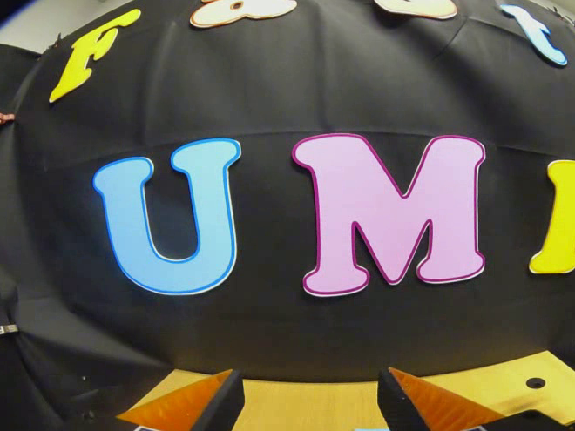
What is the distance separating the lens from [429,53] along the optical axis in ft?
1.292

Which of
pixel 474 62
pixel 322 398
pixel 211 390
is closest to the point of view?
pixel 211 390

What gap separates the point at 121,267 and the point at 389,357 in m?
0.592

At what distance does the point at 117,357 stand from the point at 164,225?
474 mm

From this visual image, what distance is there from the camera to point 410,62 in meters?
0.401

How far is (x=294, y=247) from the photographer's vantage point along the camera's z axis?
1.463 ft

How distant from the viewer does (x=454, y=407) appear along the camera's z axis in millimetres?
70

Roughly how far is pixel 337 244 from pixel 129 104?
0.507m

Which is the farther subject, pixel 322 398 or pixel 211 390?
pixel 322 398

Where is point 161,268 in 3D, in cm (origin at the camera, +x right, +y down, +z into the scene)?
(-23.7, 10.5, 46.8)

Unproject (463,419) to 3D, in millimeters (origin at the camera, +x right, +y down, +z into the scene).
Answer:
(65, 85, 59)

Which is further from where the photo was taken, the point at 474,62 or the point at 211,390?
the point at 474,62

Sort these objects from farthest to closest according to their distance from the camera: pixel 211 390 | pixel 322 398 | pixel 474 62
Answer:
pixel 322 398 → pixel 474 62 → pixel 211 390

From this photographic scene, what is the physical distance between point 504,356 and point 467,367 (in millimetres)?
113

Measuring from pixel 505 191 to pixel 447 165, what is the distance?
0.135 m

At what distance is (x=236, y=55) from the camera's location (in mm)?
437

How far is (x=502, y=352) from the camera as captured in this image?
1.417 ft

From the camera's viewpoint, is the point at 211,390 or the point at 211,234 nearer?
the point at 211,390

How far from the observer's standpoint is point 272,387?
1.769 feet

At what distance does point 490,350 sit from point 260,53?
2.858 ft

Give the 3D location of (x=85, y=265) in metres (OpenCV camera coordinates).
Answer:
(-0.463, 0.108, 0.494)

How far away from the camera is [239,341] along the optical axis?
1.629 feet

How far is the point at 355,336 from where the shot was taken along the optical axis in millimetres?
465
